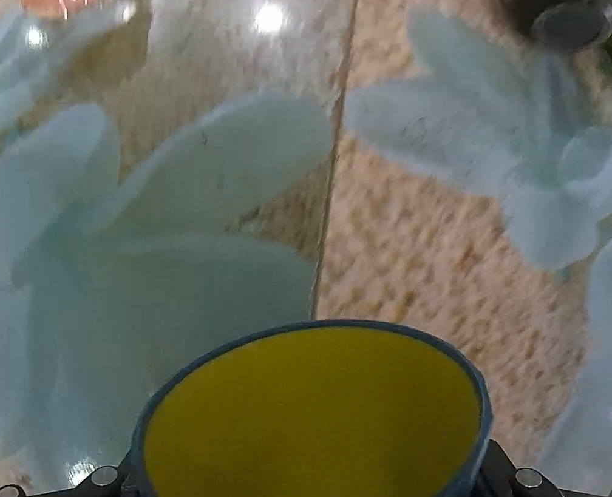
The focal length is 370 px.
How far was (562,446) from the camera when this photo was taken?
0.503 ft

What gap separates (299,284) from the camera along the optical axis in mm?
148

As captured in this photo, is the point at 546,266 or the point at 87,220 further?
the point at 546,266

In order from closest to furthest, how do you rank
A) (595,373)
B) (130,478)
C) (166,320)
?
(130,478), (166,320), (595,373)

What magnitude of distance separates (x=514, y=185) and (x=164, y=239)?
16.6cm

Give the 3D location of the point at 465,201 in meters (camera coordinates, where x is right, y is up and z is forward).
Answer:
(0.073, 0.024, 0.161)

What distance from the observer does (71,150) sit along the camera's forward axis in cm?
14.3

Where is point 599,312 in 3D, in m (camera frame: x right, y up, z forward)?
(0.171, -0.030, 0.166)

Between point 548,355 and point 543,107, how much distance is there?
0.143 metres

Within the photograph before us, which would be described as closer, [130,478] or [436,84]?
[130,478]

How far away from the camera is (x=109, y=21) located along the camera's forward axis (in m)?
0.153

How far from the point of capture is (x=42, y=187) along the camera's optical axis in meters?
0.140

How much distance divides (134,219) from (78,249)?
1.14 inches

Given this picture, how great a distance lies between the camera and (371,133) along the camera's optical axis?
0.159m

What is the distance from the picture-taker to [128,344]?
13.6 cm

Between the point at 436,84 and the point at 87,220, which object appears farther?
the point at 436,84

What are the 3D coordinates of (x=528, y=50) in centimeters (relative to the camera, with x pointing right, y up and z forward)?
(13.7, 13.3, 18.2)

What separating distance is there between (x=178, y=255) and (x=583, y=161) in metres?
0.228

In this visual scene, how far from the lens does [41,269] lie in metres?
0.135

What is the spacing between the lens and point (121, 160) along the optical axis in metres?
0.145

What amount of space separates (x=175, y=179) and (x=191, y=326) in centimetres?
6.1

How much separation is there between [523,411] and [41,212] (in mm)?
253

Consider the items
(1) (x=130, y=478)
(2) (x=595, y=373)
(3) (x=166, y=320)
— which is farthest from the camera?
(2) (x=595, y=373)
